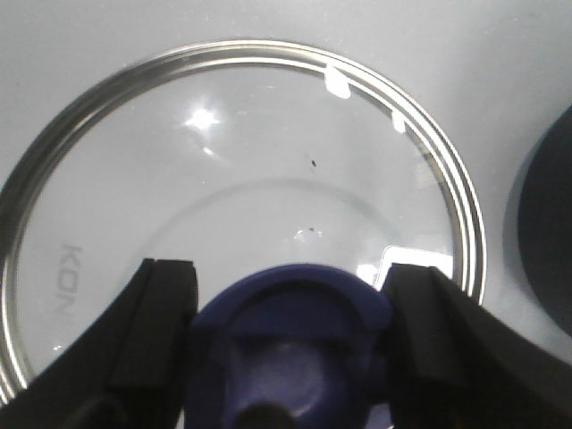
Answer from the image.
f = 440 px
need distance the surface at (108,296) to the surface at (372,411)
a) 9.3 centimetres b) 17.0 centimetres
b
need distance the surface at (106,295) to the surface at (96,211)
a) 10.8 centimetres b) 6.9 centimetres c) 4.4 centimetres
c
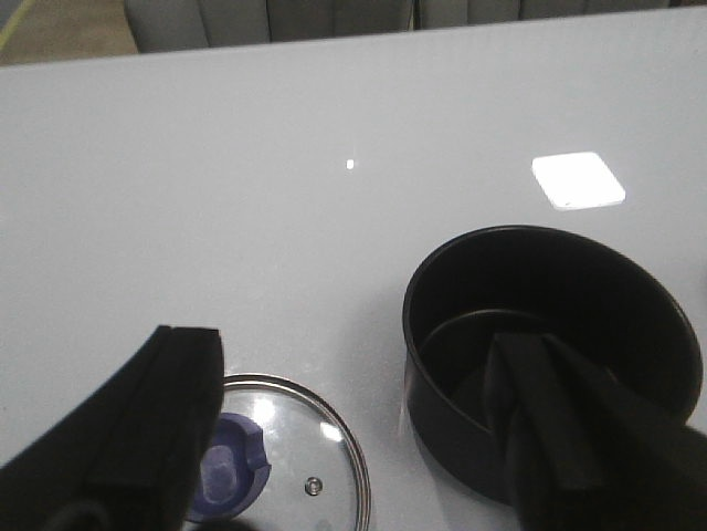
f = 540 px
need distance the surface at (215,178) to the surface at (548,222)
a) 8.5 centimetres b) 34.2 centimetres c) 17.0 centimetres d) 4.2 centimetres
b
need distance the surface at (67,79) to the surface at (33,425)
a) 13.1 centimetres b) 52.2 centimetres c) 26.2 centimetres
b
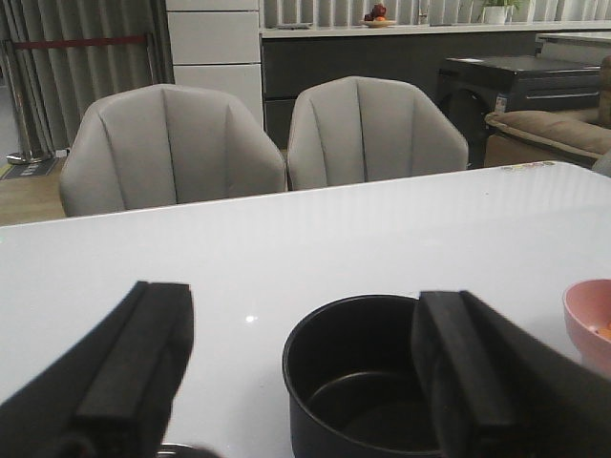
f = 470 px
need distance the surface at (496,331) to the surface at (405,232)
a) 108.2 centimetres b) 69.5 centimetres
b
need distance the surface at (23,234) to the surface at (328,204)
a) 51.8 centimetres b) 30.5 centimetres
a
